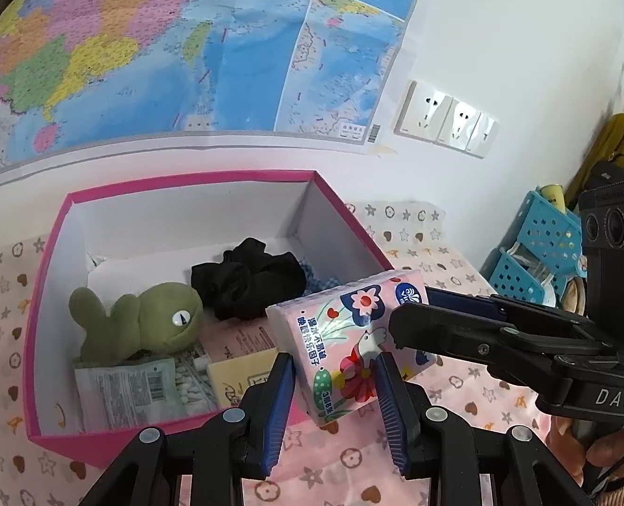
I'm wondering how far the surface at (490, 241) is from the surface at (148, 271).
Estimated: 83.1 centimeters.
Who's farther from the camera here, the surface at (148, 271) or the surface at (309, 497)?
the surface at (148, 271)
Tell me how far into the scene the surface at (293, 100) sits, measured from the camera.
The surface at (293, 100) sits about 30.0 centimeters away.
How far into the scene is the surface at (412, 253), counting from the camera?
I'd say 46.5 centimeters.
Give me the depth of the surface at (431, 166).
Close to 45.3 centimeters.
